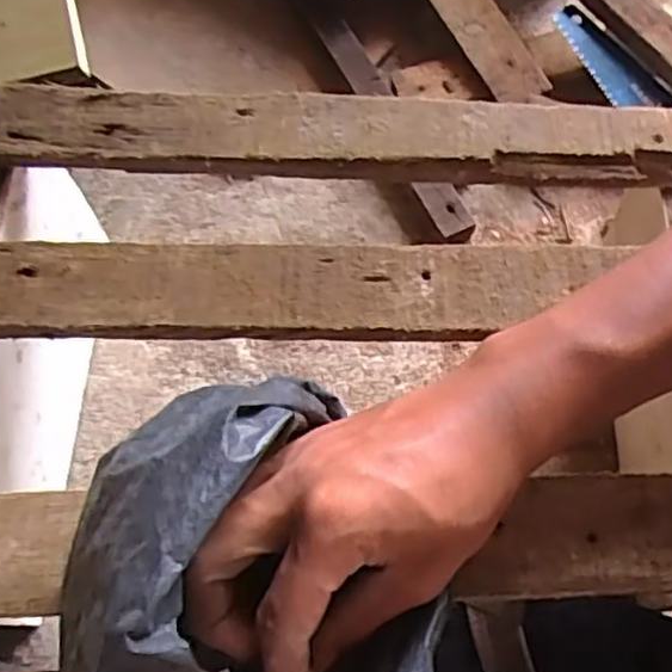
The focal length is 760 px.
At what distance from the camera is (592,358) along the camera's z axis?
28.0cm

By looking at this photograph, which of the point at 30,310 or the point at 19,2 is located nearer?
the point at 30,310

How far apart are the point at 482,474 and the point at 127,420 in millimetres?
324

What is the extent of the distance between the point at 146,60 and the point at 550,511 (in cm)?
50.8

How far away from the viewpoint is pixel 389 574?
291 millimetres

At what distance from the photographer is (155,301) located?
1.248 feet

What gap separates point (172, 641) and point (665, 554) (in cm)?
20.2

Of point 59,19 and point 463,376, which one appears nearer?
point 463,376

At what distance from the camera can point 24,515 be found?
0.352 metres

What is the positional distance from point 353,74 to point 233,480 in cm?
44.1

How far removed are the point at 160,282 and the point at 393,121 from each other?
0.147m

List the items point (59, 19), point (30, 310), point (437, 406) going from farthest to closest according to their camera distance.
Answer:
point (59, 19) → point (30, 310) → point (437, 406)

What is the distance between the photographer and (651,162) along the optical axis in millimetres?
396

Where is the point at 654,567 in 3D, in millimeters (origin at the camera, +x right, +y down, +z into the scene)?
(137, 99, 316)

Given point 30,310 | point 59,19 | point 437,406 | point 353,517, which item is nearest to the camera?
point 353,517

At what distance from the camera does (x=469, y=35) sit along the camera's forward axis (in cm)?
60.1

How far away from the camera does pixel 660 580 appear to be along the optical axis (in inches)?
12.37

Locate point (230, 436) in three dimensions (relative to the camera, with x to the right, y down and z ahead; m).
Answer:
(-0.034, 0.034, 0.274)

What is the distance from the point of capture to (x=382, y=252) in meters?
0.379

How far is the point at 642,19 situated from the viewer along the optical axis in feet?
1.864

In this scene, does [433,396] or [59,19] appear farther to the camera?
[59,19]

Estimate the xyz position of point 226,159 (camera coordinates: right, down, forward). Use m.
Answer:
(-0.055, -0.093, 0.408)

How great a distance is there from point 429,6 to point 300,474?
1.602 feet
